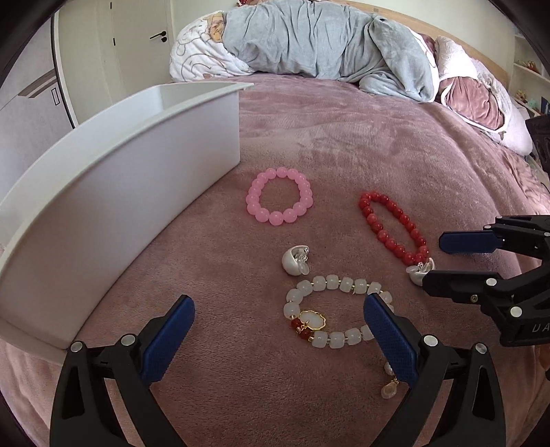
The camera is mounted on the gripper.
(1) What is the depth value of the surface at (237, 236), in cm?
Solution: 16.4
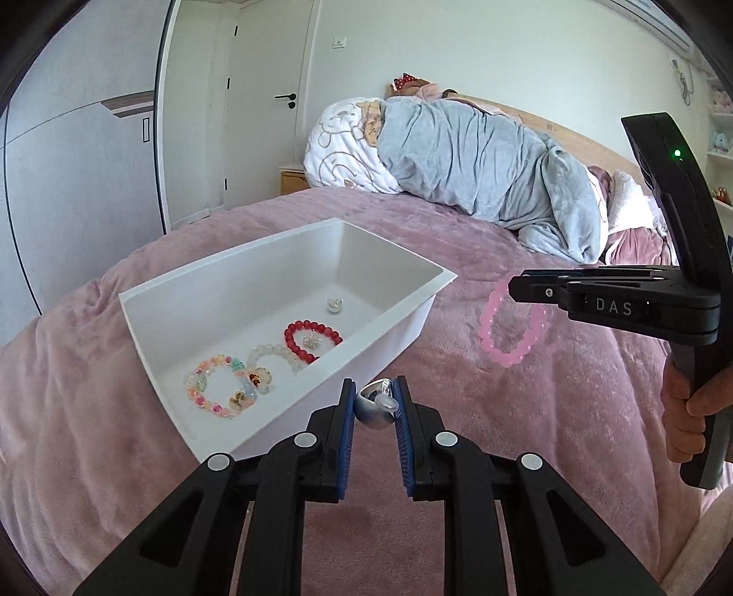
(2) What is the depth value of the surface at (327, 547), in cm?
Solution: 14.8
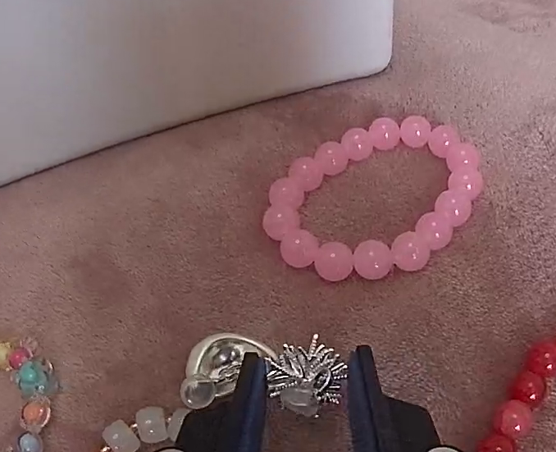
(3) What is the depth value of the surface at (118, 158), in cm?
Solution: 20.7
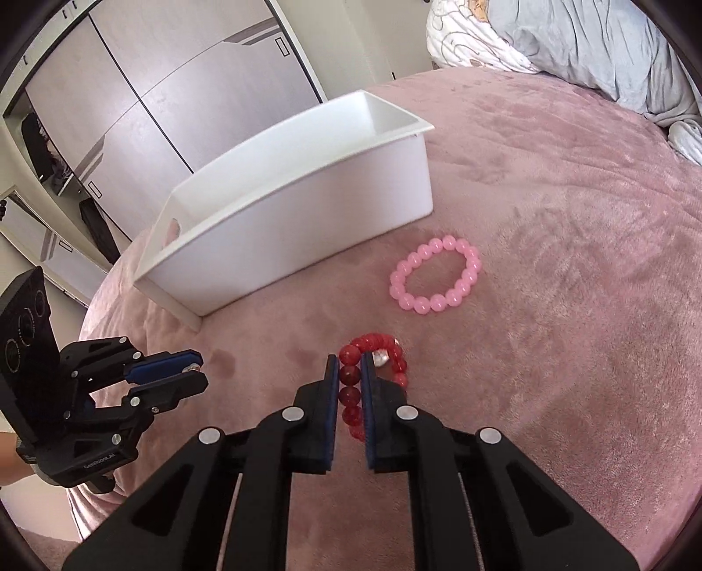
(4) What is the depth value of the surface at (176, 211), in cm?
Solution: 29.1
